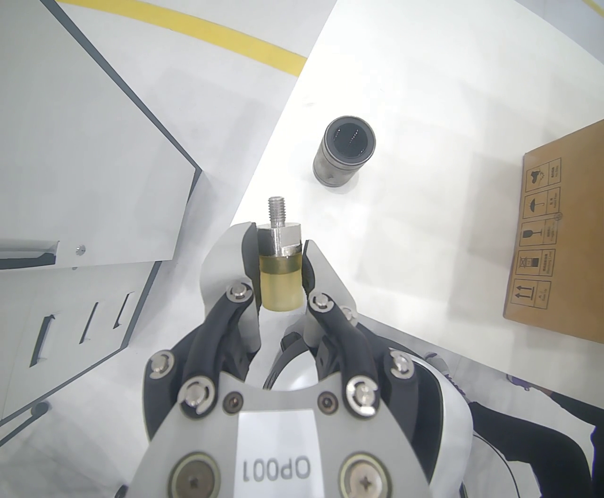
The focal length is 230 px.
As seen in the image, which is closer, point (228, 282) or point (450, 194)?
point (228, 282)

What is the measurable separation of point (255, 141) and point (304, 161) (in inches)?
27.78

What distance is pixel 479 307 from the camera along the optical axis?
0.284m

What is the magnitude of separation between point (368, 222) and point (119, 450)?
4.221ft

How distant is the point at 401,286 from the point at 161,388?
284 mm

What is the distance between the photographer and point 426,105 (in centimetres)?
29.6

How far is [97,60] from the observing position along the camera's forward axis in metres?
0.338

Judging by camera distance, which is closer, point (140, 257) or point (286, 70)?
point (140, 257)

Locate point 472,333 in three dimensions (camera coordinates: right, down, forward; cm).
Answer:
(24.2, 11.5, 28.1)

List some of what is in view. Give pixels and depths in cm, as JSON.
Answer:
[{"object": "yellowish bumper", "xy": [280, 278], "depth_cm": 12.1}, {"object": "dark metal cylinder", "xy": [345, 151], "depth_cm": 21.8}]

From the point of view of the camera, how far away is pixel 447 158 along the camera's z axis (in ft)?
0.964

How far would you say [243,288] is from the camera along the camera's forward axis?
0.093 metres

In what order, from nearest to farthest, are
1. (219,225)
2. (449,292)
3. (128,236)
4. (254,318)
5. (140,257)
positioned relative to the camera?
1. (254,318)
2. (449,292)
3. (128,236)
4. (140,257)
5. (219,225)

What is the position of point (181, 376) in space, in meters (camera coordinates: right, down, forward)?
(-0.033, 0.041, 0.069)

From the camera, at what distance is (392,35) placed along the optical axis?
29.9cm

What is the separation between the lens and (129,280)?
0.704 meters

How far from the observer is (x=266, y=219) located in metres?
0.277

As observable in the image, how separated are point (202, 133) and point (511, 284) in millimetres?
1013
